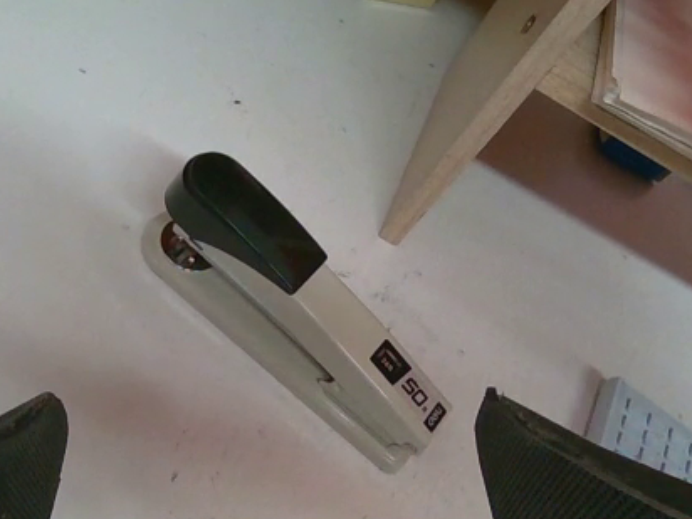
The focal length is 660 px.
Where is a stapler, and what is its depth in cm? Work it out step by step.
Location: (230, 249)
Edges: (166, 191), (435, 430)
Size in pixels = √((435 - 166)² + (430 - 191)²) = 360 px
Physical size ≈ 14.0 cm
Depth = focal length × physical size / size in pixels = 660 × 14.0 / 360 = 25.7 cm
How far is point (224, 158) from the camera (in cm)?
25.0
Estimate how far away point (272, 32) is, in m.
0.380
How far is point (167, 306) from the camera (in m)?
0.283
